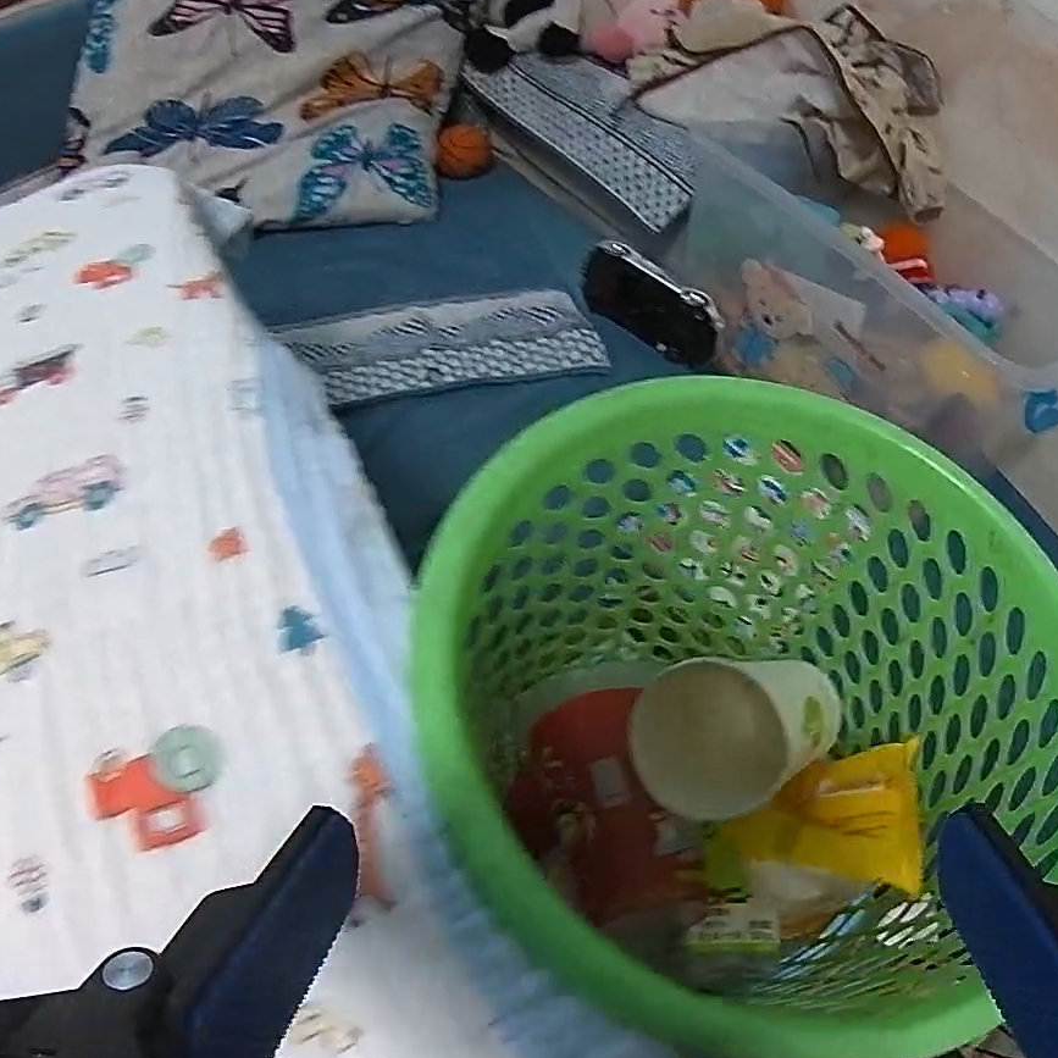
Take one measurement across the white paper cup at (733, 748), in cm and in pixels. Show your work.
Real size ≈ 6.5 cm
Edges: (731, 816), (736, 661)
Apparent size = sqrt((736 - 731)^2 + (816 - 661)^2) = 155 px
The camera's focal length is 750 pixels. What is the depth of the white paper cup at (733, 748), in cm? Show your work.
Depth = focal length * real size / apparent size = 750 * 6.5 / 155 = 31.5 cm
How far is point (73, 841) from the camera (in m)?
0.16
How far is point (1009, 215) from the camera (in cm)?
70.1
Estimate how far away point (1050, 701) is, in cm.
29.1
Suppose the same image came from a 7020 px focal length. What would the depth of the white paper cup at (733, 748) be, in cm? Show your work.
Depth = focal length * real size / apparent size = 7020 * 6.5 / 155 = 294.4 cm
